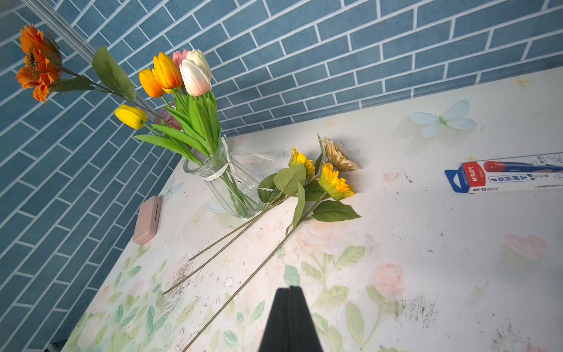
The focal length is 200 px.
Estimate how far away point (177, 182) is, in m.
0.76
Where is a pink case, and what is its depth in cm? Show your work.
Location: (149, 210)
Opposite edges: (142, 244), (153, 196)
Size in pixels = sqrt((153 - 142)**2 + (244 - 196)**2) = 49 px
Real size ~ 15.6 cm
Depth = focal length * real size / size in pixels = 200 * 15.6 / 49 = 63.7 cm
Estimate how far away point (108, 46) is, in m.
0.61
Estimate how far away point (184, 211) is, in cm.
63.0
